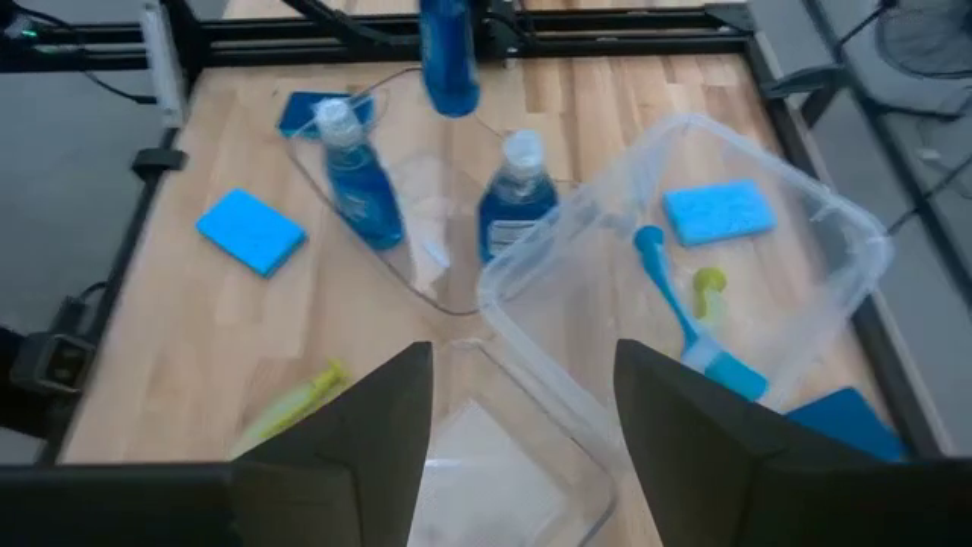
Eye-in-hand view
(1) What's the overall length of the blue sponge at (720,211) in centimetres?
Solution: It's about 10.9 cm long.
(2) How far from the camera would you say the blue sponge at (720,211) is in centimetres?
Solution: Its depth is about 52.0 cm.
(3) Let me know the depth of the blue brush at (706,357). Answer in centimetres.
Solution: The blue brush at (706,357) sits about 29.3 cm away.
